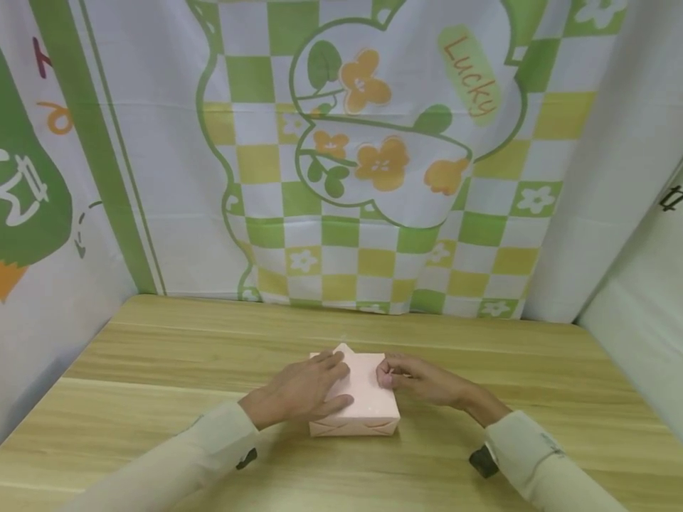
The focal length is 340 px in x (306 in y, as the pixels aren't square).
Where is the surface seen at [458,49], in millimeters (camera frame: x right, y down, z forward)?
(156, -307, 471)

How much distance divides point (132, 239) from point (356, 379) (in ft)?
1.790

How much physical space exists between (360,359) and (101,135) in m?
0.613

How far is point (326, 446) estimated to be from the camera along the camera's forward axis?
0.506 meters

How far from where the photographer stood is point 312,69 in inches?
20.12

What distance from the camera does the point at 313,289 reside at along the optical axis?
28.61 inches

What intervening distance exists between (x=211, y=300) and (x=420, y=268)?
0.476 m

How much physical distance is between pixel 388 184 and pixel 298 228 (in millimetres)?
190

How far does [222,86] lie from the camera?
0.511 meters

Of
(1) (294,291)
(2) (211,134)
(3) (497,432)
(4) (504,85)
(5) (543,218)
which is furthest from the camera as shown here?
(1) (294,291)

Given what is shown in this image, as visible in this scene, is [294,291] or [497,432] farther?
[294,291]

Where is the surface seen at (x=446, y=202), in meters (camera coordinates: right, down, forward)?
(0.176, -0.101, 0.592)

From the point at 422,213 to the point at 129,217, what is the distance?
0.566 m

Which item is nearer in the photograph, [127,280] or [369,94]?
[369,94]

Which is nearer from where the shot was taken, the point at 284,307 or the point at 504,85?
the point at 504,85

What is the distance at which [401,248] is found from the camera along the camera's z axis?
65.8cm

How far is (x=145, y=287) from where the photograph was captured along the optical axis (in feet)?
2.521

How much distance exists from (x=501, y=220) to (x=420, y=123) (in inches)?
9.72

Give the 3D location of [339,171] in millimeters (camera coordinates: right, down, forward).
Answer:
(-3, -162, 595)

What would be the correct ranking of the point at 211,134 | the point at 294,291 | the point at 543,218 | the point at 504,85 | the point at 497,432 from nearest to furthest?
the point at 497,432 < the point at 504,85 < the point at 211,134 < the point at 543,218 < the point at 294,291

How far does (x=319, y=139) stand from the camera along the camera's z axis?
22.38 inches

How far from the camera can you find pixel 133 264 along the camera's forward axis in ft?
2.404

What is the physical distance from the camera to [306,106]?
0.540 m
